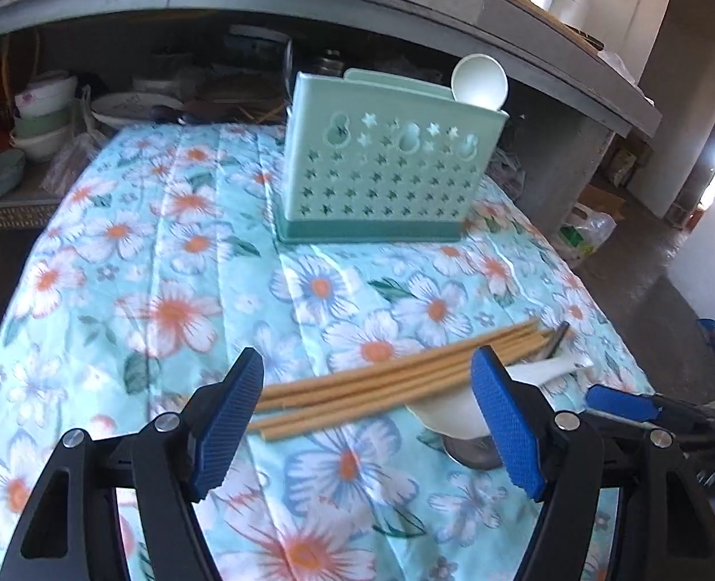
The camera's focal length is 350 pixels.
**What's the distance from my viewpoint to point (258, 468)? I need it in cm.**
15 cm

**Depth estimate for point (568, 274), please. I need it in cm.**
39 cm

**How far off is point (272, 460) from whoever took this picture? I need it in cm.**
16 cm

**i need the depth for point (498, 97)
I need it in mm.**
258 mm

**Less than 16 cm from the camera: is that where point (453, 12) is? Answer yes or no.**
No

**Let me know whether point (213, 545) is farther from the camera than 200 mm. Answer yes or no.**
No

